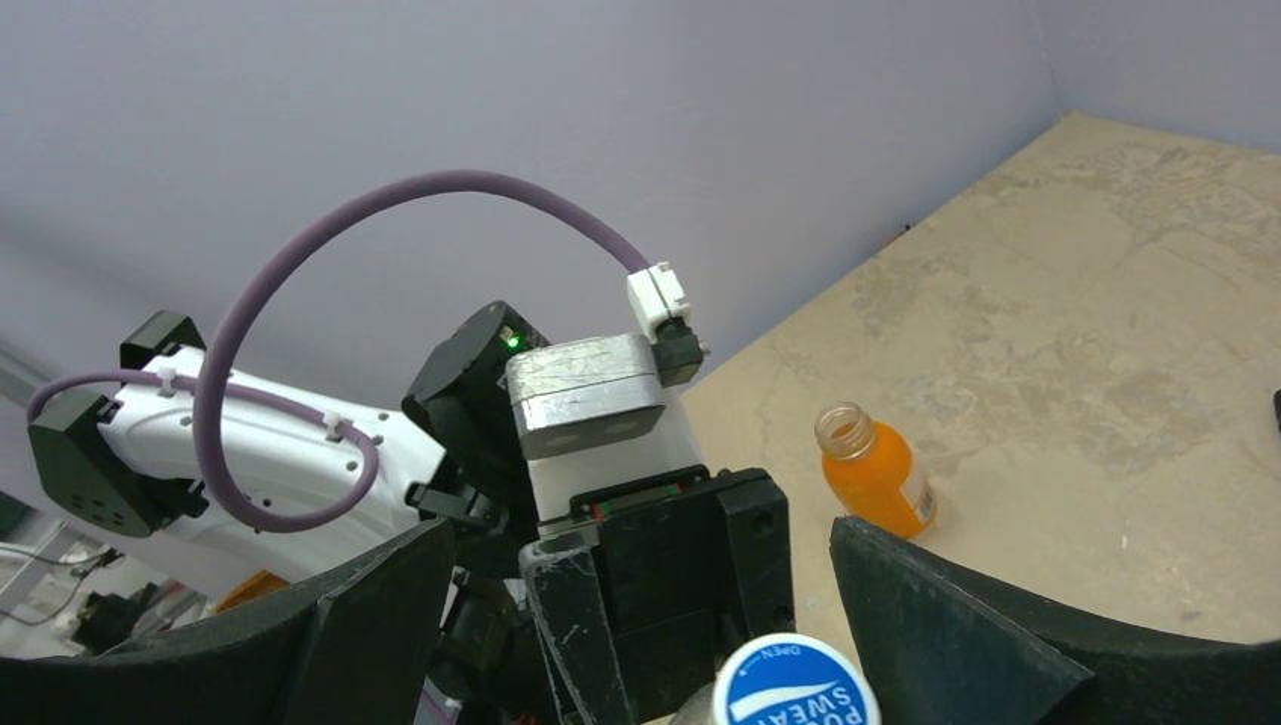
**If a cord tied at the lens exactly reached the blue-white cap at [789, 680], would it be too short for the orange bottle at [873, 475]?**
Yes.

**Assuming identical actual sizes, which would cover more pixels: the blue-white cap at [789, 680] or the orange bottle at [873, 475]?**
The blue-white cap.

